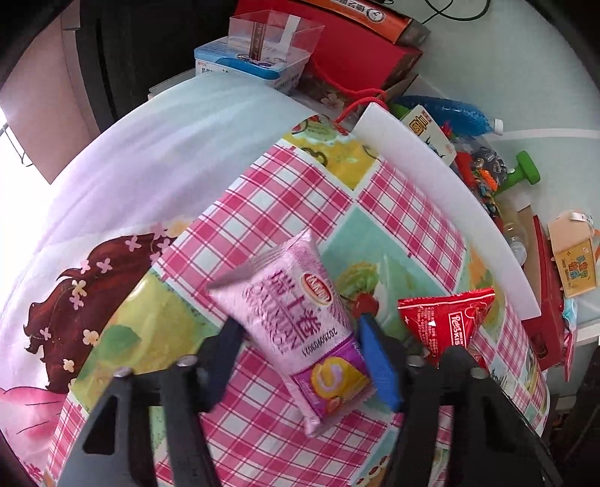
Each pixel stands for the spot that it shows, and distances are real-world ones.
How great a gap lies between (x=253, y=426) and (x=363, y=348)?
0.082m

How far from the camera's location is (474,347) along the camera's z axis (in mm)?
173

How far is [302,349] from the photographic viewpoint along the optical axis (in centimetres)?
10.0

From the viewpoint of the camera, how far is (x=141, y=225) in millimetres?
122

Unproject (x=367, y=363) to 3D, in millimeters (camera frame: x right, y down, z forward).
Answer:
(32, 49, 95)

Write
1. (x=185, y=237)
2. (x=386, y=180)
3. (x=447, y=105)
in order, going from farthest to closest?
(x=447, y=105) → (x=386, y=180) → (x=185, y=237)

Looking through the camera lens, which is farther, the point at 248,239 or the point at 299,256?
the point at 248,239

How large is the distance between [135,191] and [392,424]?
0.254 m

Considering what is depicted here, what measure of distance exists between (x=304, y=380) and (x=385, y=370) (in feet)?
0.132

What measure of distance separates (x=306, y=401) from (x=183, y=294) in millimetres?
89

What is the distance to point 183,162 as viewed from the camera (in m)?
0.142

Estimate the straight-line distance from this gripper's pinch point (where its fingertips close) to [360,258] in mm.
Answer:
61

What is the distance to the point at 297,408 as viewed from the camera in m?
0.120

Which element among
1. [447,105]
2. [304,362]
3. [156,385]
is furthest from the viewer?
[447,105]

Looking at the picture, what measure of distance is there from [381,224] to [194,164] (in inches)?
5.79

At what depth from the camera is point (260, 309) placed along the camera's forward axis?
0.329ft

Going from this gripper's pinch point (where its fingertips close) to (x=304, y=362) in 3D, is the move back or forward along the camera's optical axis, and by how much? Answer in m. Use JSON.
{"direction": "back", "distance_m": 0.032}

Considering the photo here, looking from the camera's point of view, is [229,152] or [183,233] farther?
[229,152]

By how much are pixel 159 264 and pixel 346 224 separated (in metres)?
0.126

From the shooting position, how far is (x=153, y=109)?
0.148 metres

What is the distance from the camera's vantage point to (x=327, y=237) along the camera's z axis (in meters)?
0.153

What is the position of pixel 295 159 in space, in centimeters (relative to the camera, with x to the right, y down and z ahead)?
(-0.3, -7.4, 16.1)

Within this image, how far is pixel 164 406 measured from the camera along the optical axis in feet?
0.162

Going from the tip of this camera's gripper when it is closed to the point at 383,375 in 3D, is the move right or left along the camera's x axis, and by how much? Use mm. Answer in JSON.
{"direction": "right", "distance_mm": 33}

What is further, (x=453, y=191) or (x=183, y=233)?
(x=453, y=191)

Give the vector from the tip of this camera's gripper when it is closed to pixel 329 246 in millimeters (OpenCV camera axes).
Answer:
(20, -42, 21)

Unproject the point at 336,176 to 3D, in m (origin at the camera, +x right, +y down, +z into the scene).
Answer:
(0.029, -0.062, 0.167)
